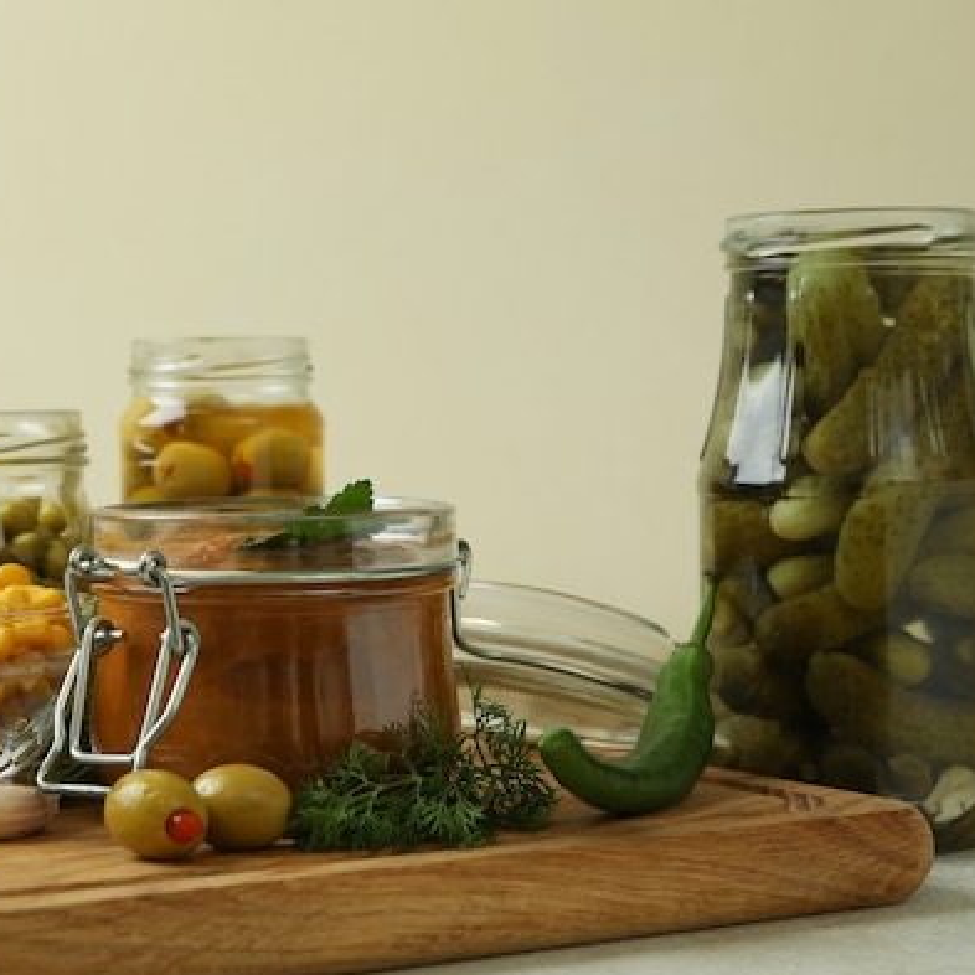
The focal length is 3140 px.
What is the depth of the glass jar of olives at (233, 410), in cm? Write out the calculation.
Endpoints: (120, 426), (323, 426)
Actual size ≈ 6.6 cm
Apparent size = 323 - 120 = 203 px
Distance from the camera = focal length · actual size / apparent size = 3140 · 6.6 / 203 = 102.1 cm
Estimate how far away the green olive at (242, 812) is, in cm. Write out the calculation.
Endpoints: (195, 792), (292, 793)
Actual size ≈ 2.3 cm
Apparent size = √((292 - 195)² + (793 - 792)²) = 97 px
Distance from the camera = focal length · actual size / apparent size = 3140 · 2.3 / 97 = 74.5 cm
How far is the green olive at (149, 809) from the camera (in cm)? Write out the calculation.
Endpoints: (103, 814), (207, 814)
Actual size ≈ 2.5 cm
Apparent size = 207 - 103 = 104 px
Distance from the camera = focal length · actual size / apparent size = 3140 · 2.5 / 104 = 75.5 cm
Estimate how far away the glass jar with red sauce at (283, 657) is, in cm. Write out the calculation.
Endpoints: (54, 714), (460, 714)
Actual size ≈ 10.4 cm
Apparent size = 460 - 54 = 406 px
Distance from the camera = focal length · actual size / apparent size = 3140 · 10.4 / 406 = 80.4 cm
